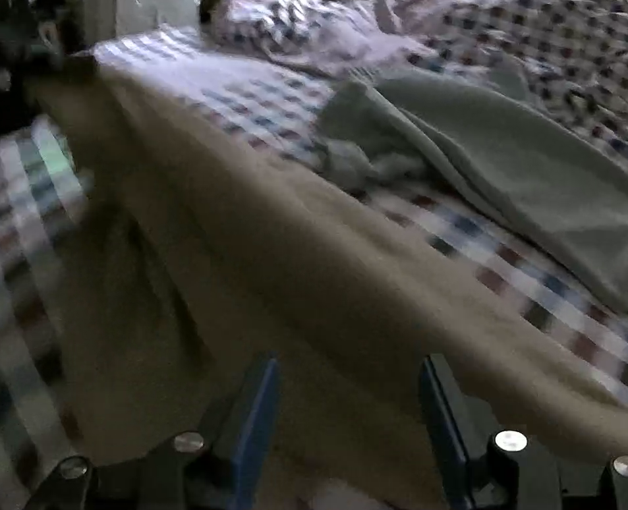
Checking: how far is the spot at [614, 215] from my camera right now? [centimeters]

About 33.0 cm from the camera.

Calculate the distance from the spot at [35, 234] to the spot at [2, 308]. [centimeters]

About 7.9 cm, straight-line.

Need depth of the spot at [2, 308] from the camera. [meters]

Depth: 0.226 m.

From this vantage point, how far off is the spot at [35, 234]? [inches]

Looks like 11.2 in.

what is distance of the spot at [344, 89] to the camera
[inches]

The camera is 16.6 in from the spot at [344, 89].

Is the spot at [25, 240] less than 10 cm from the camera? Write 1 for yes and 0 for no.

0

